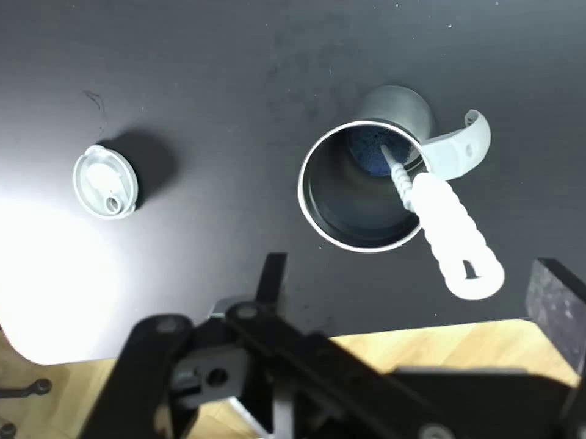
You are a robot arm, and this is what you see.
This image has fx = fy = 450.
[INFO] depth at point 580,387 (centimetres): 7.6
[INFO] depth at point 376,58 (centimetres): 45.9
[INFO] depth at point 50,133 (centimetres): 59.8
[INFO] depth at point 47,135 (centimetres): 60.1
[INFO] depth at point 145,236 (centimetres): 61.6
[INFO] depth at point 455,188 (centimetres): 48.3
